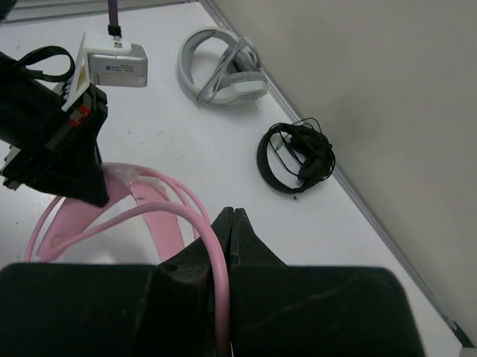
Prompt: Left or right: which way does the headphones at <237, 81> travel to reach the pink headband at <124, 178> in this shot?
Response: Left.

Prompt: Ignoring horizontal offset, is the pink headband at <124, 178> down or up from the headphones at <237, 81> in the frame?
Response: Down.

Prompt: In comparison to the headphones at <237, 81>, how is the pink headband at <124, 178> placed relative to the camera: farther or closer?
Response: Closer.

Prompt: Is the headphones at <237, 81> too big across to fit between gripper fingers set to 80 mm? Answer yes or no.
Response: Yes.

